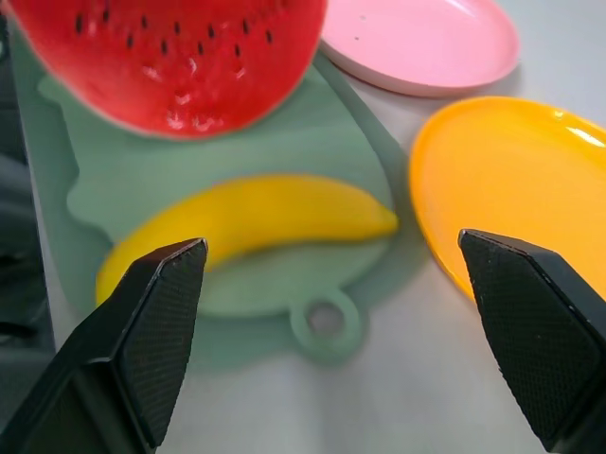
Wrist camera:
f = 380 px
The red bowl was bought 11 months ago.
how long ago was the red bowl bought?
The red bowl was bought 11 months ago.
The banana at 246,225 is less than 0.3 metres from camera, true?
yes
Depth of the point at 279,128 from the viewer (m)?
about 0.249 metres
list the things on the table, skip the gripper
Banana, green board, red bowl, pink plate, orange plate
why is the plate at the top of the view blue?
It's not blue, it's pink.
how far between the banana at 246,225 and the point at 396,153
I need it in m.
about 0.130 metres
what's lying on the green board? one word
Banana
